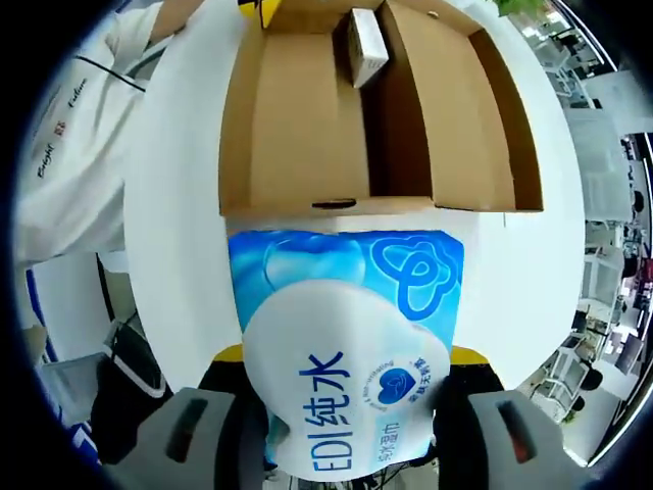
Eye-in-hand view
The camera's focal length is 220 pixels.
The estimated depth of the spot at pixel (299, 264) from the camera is 7.0 cm.
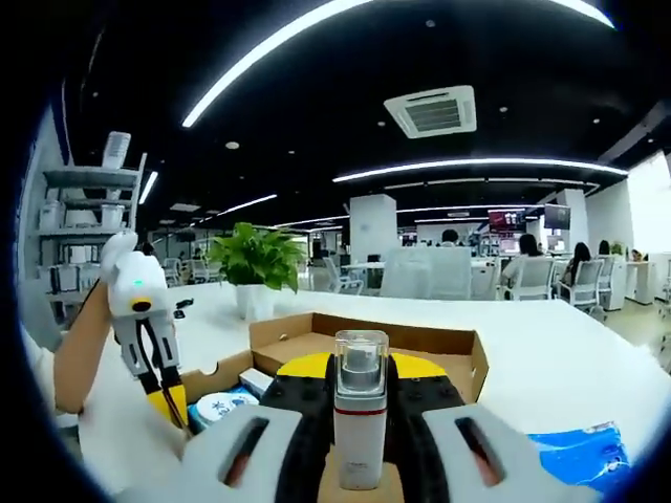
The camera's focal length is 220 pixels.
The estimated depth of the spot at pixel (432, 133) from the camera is 235.4 cm.
